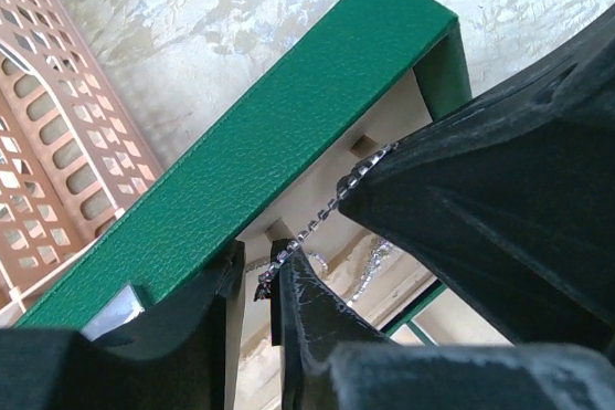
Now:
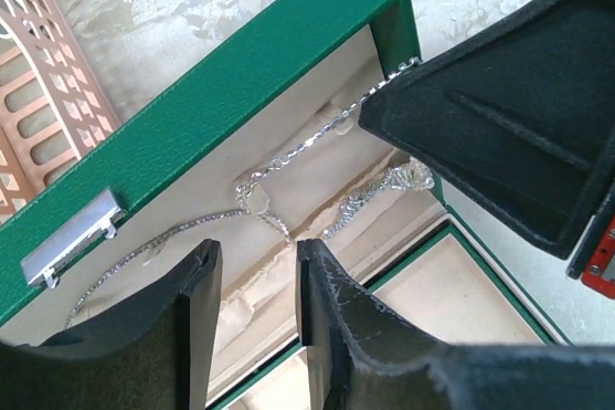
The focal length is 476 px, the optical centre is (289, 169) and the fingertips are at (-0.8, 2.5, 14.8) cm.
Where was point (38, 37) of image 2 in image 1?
[61, 70]
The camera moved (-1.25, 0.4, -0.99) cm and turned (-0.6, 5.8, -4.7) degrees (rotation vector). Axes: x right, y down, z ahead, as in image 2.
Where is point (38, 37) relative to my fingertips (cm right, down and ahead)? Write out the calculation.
In image 1: (61, 70)
Lens distortion: small
With the camera's turn undone = (61, 70) rotated by (0.6, -5.8, 4.7) degrees = (8, 38)
Disparity in x = 8 - 38 = -30 px
Pixels from centre = 8 - 289 = -281 px
Depth = (focal length * move right - pixels from centre * move ahead) / disparity = (476 * (-1.25) - (-281) * (-0.99)) / (-30) = (-595 - 278.19) / (-30) = -873.19 / (-30) = 29.1 cm
Right of the camera ~ -15.5 cm
Down from the camera ~ -8.2 cm
From the fingertips = (right, down, depth) - fingertips = (-15.5, -8.2, 29.1) - (-0.8, 2.5, 14.8) = (-14.7, -10.7, 14.3) cm
Between the fingers? no
